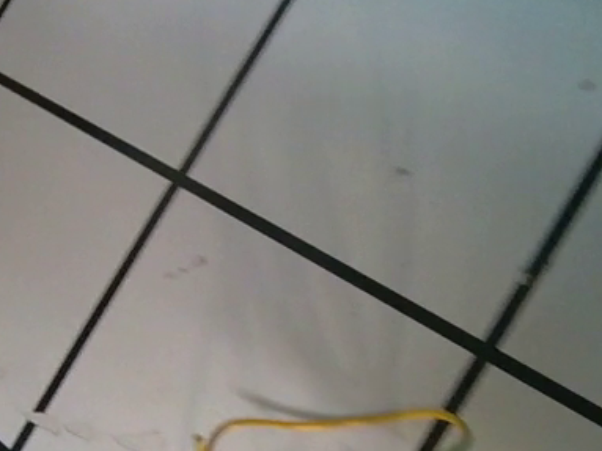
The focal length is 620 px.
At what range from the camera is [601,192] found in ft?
0.528

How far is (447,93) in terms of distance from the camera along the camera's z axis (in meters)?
0.176

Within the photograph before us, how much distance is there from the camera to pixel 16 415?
0.180m

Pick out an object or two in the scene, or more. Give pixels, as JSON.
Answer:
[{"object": "cables", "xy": [335, 421]}]

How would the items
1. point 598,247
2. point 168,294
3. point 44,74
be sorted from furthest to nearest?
point 44,74 → point 168,294 → point 598,247

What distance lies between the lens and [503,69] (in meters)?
0.174

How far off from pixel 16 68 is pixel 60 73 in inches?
0.74

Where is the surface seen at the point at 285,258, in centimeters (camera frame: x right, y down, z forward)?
(-0.5, 0.9, 17.4)

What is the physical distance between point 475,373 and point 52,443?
0.400 ft

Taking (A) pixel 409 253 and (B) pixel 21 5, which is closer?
(A) pixel 409 253

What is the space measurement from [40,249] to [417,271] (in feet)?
0.385

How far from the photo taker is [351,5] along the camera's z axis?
0.190 m

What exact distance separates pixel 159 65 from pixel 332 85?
0.057 meters

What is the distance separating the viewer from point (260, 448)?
162 mm

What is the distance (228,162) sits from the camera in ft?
0.609

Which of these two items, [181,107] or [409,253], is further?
[181,107]

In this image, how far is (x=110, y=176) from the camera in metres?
0.194

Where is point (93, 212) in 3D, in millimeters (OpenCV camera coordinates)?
(-66, -4, 192)
